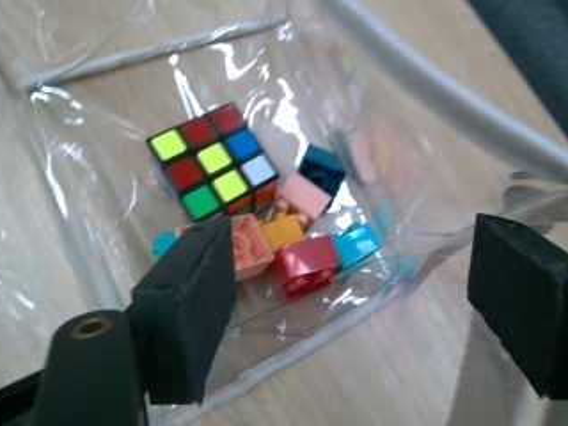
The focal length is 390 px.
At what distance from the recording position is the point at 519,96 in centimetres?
34.7

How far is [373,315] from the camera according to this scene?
0.880ft

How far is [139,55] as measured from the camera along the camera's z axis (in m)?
0.295

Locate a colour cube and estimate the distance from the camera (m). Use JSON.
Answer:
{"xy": [213, 173], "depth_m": 0.220}

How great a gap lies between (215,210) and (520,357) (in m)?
0.168

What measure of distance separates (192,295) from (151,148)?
16.4 centimetres

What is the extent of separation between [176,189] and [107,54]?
149mm

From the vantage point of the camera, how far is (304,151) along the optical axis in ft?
0.970

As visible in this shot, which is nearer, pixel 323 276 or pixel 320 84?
pixel 323 276

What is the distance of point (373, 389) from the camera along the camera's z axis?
0.254m

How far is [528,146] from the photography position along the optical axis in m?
0.079

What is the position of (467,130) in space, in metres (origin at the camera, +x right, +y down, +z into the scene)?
(0.042, -0.019, 0.085)

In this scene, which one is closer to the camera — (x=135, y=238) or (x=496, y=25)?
(x=135, y=238)

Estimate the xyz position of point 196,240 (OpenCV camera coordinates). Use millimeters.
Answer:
(-19, 6, 88)

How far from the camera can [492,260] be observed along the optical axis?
8.4 centimetres

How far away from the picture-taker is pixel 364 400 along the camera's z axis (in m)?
0.251

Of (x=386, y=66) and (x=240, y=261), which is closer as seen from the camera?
(x=386, y=66)

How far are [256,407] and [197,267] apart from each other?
0.197 m
